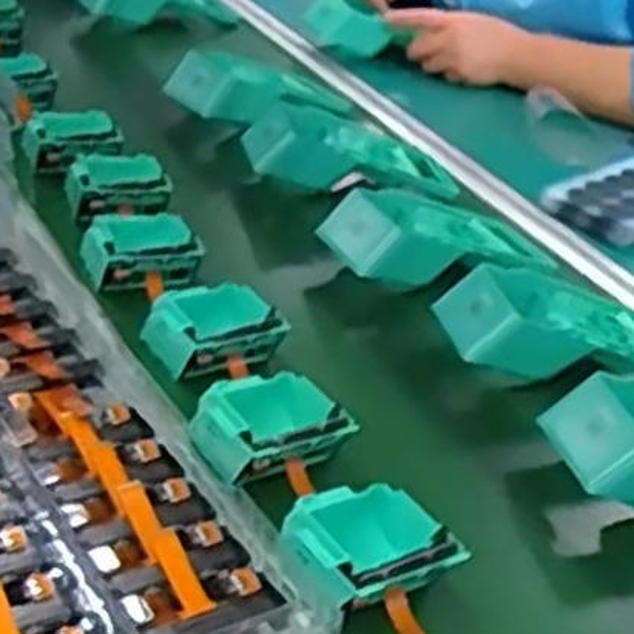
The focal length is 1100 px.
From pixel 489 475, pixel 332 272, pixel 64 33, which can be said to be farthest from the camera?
pixel 64 33

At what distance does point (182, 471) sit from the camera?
0.533m

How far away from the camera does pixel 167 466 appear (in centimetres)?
53.9

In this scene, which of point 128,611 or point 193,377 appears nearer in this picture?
point 128,611

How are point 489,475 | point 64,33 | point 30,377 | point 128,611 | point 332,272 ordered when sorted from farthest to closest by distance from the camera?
point 64,33 → point 332,272 → point 489,475 → point 30,377 → point 128,611

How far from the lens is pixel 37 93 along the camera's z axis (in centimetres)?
102.2

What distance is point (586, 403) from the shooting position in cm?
69.4

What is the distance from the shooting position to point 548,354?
2.533ft

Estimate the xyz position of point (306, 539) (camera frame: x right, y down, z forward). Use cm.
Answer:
(-0.5, 11.5, 56.1)

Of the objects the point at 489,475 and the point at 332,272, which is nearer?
the point at 489,475

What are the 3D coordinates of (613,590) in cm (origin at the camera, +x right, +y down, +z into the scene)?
(16.7, 15.5, 63.0)

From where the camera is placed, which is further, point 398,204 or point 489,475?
point 398,204

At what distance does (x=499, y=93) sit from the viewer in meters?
1.312

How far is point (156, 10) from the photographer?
1321mm

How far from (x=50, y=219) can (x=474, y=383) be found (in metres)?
0.411

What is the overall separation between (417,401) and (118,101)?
0.629m

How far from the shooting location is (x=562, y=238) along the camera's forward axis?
3.304 feet

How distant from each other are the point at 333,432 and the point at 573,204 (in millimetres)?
483

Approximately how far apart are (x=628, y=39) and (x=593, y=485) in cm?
77.4

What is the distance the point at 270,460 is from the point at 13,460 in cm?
16.5

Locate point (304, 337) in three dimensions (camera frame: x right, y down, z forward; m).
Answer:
(-0.010, 0.016, 0.811)

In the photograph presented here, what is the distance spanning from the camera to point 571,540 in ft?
2.152

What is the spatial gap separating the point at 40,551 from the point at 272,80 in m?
0.757
